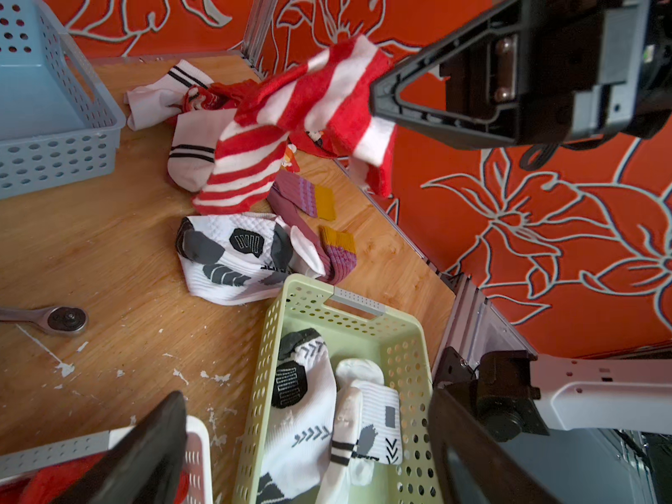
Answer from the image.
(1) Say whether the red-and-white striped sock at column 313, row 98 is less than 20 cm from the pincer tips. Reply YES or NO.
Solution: YES
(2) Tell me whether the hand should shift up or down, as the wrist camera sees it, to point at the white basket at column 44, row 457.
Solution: down
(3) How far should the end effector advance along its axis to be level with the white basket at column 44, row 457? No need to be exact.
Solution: approximately 4 cm
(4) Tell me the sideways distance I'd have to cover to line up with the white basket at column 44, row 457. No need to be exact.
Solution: left by 16 cm
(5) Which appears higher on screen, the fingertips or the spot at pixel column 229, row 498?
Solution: the fingertips
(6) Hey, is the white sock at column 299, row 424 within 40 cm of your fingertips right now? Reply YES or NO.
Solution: YES
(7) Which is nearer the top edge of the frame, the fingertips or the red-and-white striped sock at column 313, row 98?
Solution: the red-and-white striped sock at column 313, row 98
